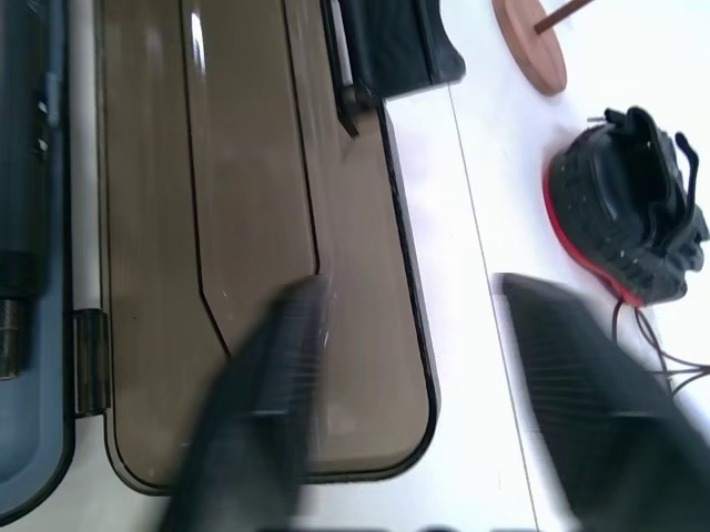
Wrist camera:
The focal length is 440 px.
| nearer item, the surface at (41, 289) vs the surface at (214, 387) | the surface at (214, 387) |
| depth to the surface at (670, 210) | 12 in |
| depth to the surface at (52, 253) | 5 in |
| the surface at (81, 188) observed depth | 6 in |
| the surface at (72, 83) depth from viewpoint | 6 in |
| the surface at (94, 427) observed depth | 5 in |
